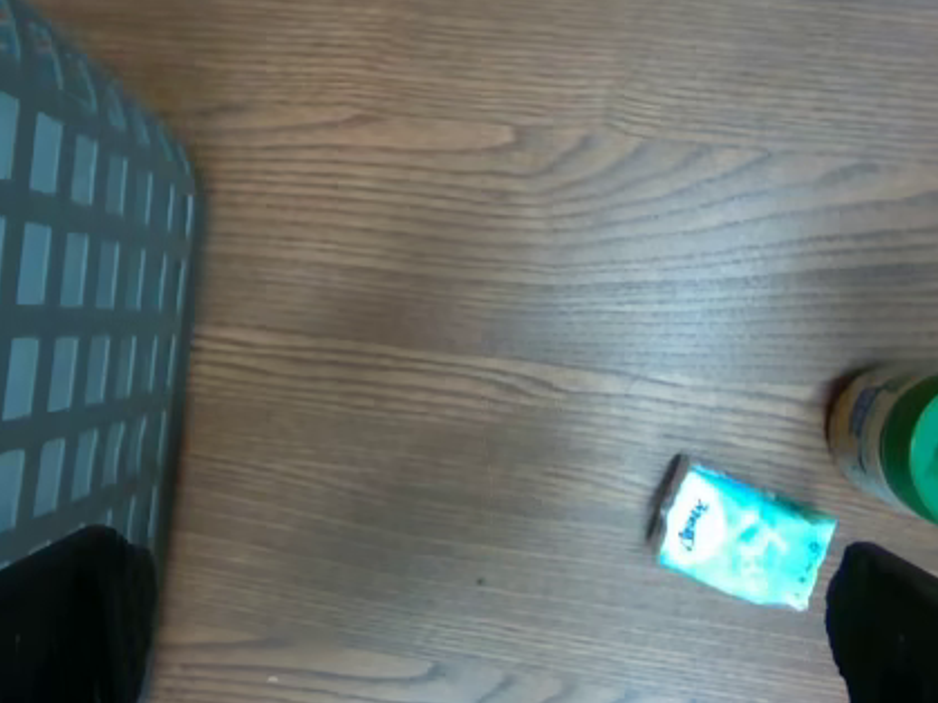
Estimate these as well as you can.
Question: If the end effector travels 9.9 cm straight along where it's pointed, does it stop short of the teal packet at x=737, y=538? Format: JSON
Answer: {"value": true}

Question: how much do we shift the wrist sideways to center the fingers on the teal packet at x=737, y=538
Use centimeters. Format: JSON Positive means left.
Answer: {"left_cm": -12.0}

